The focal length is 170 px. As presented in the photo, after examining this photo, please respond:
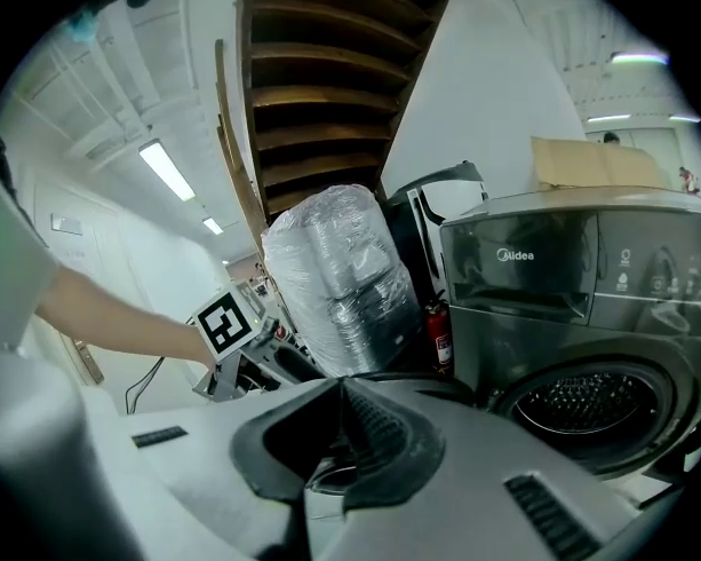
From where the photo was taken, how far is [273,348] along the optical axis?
211 millimetres

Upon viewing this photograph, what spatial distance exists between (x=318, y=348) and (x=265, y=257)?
0.570 metres

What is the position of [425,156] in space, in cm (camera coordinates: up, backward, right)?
(101.2, -119.3, 61.3)

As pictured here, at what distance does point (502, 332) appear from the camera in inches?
7.99

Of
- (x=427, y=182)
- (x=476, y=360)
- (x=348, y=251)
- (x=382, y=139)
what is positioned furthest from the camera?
(x=382, y=139)

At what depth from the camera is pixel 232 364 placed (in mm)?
152

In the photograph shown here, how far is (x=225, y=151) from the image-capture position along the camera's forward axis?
1.091 meters

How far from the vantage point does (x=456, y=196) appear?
0.819 metres

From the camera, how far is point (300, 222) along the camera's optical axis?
0.608m

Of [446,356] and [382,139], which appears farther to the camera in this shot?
[382,139]

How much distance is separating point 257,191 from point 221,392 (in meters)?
1.363

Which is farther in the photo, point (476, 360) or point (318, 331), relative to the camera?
point (318, 331)

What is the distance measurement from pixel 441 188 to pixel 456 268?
85.8 centimetres

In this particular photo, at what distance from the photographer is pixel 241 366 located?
0.551 feet

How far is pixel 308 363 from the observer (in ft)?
0.836

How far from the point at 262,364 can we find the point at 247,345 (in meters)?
0.027

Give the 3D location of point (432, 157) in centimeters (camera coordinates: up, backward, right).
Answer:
(97.6, -115.2, 65.0)

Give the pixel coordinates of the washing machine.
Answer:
(551,279)
